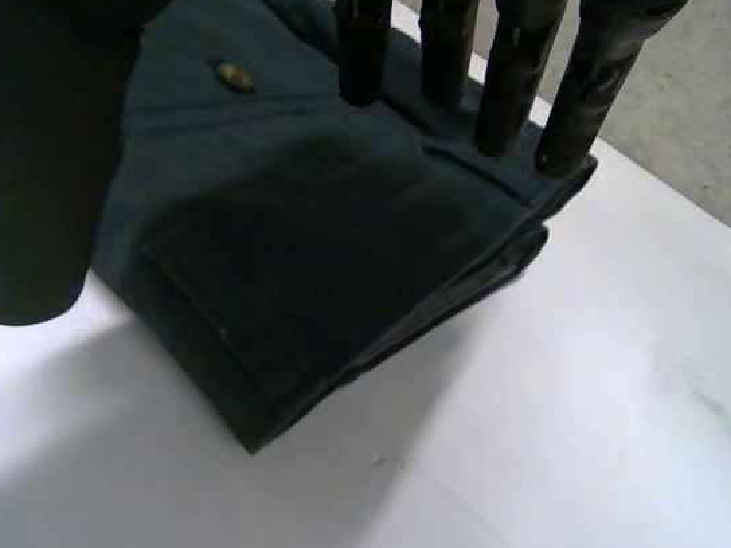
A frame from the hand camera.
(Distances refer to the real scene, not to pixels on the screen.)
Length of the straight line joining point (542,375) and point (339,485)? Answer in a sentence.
A string stretched from point (542,375) to point (339,485) would measure 113 mm.
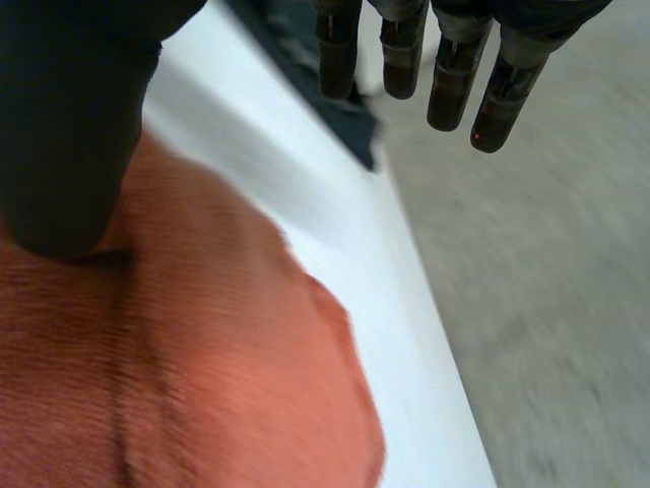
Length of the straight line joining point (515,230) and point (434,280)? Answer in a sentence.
A string stretched from point (515,230) to point (434,280) would measure 157 mm.
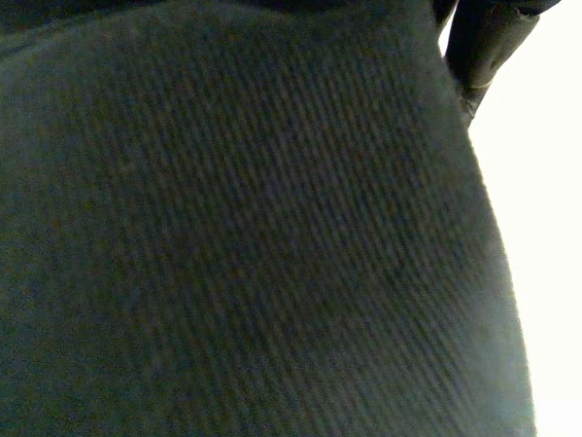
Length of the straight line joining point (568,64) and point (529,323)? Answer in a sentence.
A string stretched from point (568,64) to point (529,323) would measure 467 mm.
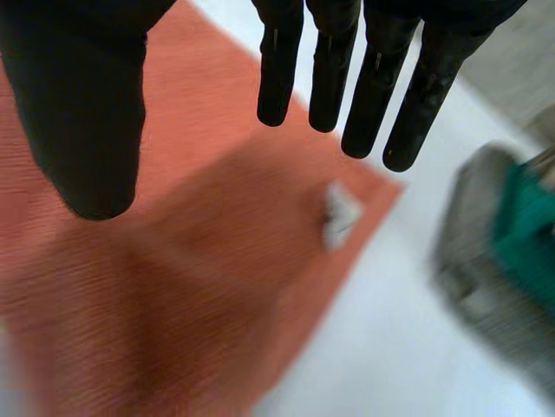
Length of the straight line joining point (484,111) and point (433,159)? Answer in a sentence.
A string stretched from point (484,111) to point (433,159) would measure 261 mm.
